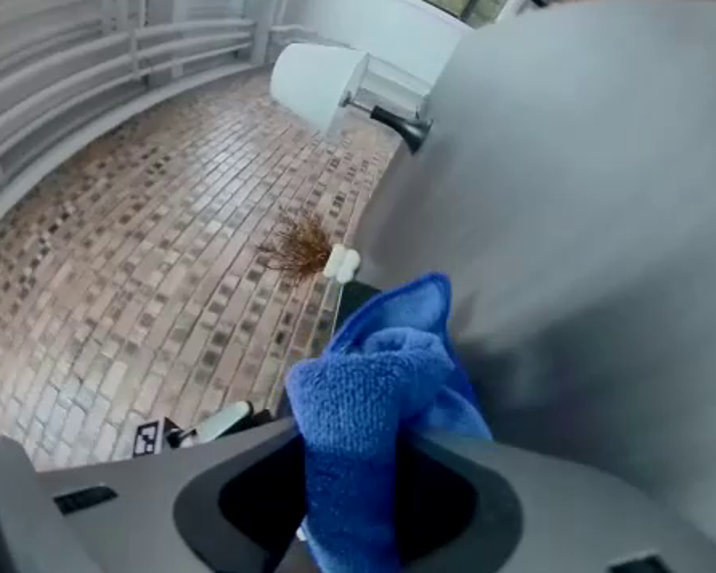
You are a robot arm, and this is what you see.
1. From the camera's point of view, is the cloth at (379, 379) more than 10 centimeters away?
no
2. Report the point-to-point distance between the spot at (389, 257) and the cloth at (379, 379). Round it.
36 centimeters
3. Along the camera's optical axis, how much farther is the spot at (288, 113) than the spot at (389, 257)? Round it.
122 centimeters
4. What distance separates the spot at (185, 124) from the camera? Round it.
116 centimeters
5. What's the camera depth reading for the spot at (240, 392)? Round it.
62 centimeters
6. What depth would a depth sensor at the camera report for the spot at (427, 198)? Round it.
35 centimeters
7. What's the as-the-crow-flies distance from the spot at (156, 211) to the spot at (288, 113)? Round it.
137 centimeters
